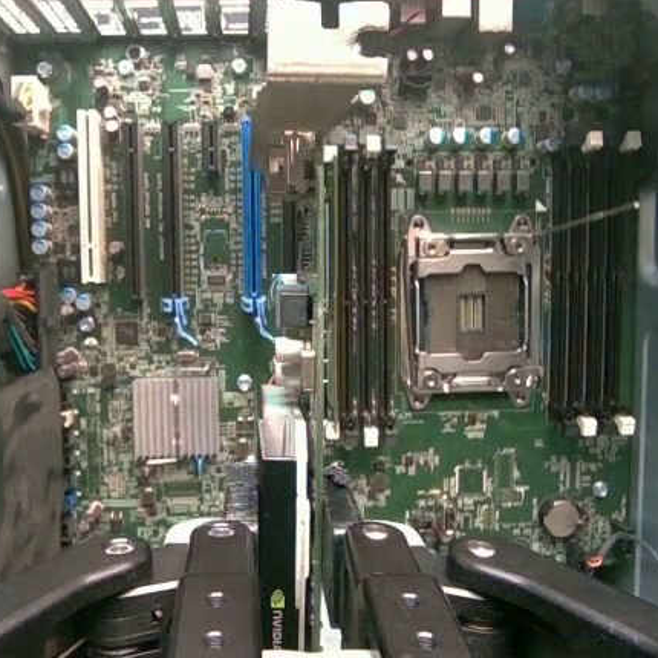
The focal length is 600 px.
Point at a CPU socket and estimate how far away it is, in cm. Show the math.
Position in the image: (469, 286)
Edges: (469, 234), (471, 393)
Size in the image = √((471 − 469)² + (393 − 234)²) = 159 px
Actual size ≈ 8.4 cm
Depth = focal length × actual size / size in the image = 600 × 8.4 / 159 = 31.7 cm
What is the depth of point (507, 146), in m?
0.31
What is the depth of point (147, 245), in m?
0.31
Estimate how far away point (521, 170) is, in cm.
31.6
